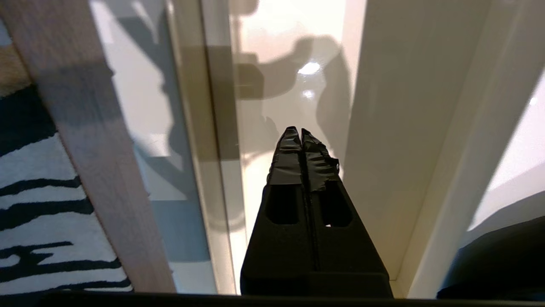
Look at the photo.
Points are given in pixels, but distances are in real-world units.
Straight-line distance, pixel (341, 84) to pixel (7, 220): 76.0cm.
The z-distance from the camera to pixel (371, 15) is 17.1cm.
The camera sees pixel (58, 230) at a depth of 61.3cm.
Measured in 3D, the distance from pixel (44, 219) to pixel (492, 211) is 77.6cm.
